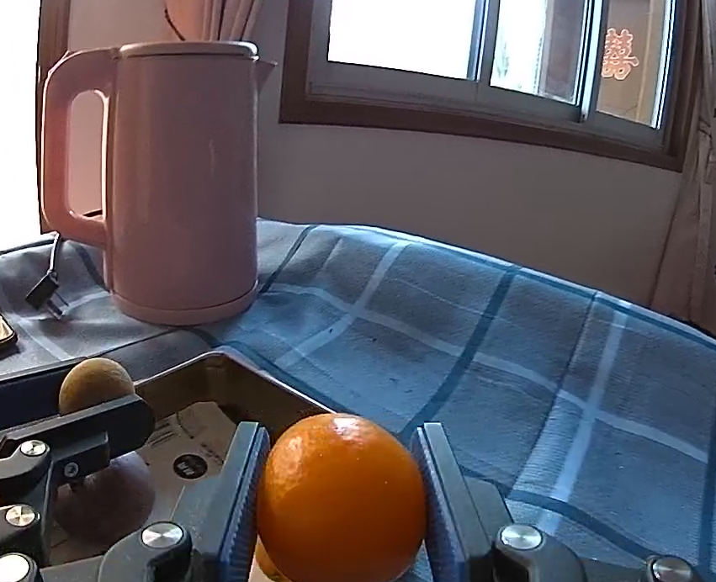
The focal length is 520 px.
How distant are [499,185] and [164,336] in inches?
51.91

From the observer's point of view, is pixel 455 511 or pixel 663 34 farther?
pixel 663 34

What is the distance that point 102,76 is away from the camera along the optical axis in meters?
0.35

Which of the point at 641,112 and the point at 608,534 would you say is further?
the point at 641,112

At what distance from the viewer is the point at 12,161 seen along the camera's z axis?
0.94 m

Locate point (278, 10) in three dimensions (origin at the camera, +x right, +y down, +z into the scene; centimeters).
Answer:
(-17.2, -62.9, 102.5)

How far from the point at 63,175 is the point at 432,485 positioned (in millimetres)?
400

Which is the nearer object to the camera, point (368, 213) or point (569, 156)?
point (368, 213)

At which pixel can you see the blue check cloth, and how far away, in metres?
(623, 397), 0.338 metres

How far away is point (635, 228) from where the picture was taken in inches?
76.33

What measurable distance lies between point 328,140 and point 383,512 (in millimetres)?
1195

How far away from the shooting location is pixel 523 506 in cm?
25.8

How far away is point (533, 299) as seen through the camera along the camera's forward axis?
0.41m

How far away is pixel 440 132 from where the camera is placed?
1344 mm

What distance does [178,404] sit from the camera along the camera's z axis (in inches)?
11.09

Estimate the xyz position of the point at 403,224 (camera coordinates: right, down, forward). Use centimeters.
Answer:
(12.5, -18.1, 140.6)

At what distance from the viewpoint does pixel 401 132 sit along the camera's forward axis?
1.29 meters

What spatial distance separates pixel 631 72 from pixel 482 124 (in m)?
0.99
